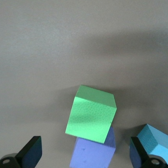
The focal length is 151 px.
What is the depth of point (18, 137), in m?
0.30
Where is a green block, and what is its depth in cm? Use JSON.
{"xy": [92, 113], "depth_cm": 21.0}
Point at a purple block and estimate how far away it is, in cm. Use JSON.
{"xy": [94, 155], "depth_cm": 23.4}
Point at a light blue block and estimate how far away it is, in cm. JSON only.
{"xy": [160, 144], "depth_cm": 22.8}
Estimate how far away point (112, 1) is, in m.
0.22
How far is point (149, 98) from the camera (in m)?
0.27
